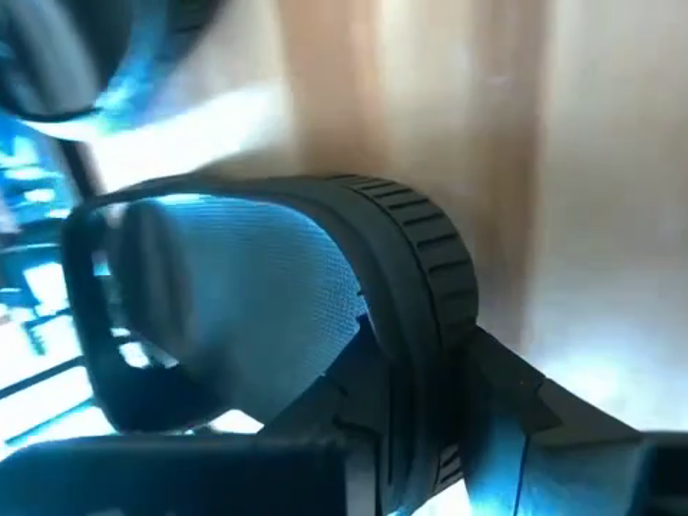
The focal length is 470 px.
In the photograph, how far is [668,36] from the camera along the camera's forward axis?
6.5 cm

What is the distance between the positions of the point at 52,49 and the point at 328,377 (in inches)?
8.38

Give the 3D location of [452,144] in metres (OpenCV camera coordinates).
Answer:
(0.025, -0.026, 0.105)

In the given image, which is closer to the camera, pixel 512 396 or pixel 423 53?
pixel 512 396

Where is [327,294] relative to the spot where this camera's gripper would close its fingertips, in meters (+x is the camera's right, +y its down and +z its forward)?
(-0.025, -0.008, 0.042)

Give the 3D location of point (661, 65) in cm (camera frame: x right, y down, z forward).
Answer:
(4.9, -3.0, 6.8)

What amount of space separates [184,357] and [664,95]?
0.212 meters

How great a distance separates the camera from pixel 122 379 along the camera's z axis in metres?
0.229

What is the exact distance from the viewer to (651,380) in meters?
0.089

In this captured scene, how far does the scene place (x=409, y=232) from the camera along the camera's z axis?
99 millimetres

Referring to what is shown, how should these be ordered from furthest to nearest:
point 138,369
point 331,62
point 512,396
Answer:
point 138,369 > point 331,62 > point 512,396

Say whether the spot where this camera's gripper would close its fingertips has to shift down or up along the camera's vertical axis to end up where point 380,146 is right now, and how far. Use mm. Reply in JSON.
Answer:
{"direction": "up", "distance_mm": 50}

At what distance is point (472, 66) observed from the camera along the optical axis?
0.306ft

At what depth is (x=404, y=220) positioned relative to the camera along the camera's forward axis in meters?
0.103

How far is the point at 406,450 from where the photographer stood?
0.086 meters

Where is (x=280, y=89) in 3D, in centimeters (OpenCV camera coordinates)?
(-2.0, -5.3, 14.8)

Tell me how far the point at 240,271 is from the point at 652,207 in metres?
0.141

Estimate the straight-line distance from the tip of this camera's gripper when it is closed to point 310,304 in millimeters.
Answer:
59

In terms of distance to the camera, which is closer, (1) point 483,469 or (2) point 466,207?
(1) point 483,469

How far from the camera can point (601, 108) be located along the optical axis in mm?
77

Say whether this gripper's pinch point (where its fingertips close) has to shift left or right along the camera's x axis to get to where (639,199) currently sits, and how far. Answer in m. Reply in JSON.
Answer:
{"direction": "right", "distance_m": 0.032}

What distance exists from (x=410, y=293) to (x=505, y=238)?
2.9cm

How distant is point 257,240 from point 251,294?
0.080 ft

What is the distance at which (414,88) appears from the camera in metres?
0.107

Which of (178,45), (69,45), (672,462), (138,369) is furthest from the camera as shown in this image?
(138,369)

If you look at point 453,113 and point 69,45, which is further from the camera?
point 69,45

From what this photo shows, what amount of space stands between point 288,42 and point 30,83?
15.0cm
